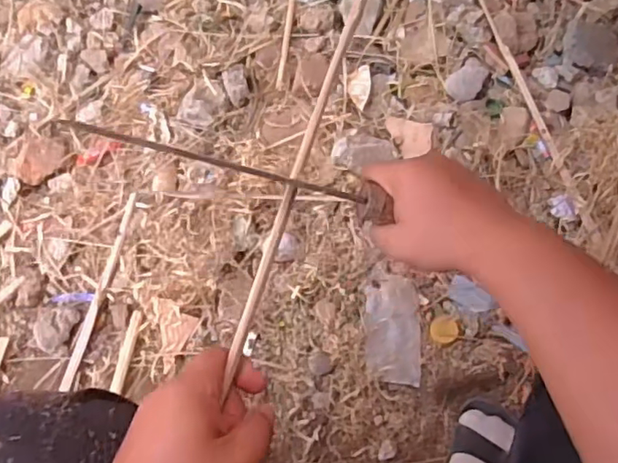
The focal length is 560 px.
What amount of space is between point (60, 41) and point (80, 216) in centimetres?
33.5

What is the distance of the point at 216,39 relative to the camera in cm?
96.3

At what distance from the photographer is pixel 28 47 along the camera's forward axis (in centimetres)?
99.9

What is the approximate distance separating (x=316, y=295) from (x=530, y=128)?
421 mm

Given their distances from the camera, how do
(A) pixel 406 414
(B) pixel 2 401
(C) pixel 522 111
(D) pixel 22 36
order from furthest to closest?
(D) pixel 22 36
(C) pixel 522 111
(A) pixel 406 414
(B) pixel 2 401

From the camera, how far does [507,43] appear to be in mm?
880

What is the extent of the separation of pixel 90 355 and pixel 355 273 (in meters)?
0.38

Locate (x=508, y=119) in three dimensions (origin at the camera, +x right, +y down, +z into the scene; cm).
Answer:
(31.7, -17.7, 85.2)

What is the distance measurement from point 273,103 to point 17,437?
2.122 feet

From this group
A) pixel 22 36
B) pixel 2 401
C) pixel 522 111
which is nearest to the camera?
pixel 2 401

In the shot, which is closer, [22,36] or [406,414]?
[406,414]

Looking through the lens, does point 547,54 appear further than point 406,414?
Yes

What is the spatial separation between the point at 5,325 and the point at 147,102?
1.266 ft

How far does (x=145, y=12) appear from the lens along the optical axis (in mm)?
1008

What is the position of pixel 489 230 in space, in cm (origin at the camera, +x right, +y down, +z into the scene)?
(12.2, -0.1, 36.6)

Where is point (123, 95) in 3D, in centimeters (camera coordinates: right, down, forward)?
(-29.3, -22.1, 93.9)

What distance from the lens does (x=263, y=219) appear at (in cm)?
83.4

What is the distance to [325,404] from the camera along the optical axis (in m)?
0.77

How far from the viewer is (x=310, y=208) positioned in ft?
2.74

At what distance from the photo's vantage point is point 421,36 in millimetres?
929

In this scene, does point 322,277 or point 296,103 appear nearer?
point 322,277

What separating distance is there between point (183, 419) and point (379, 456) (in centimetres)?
47.3

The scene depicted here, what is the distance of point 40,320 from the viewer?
2.722 ft
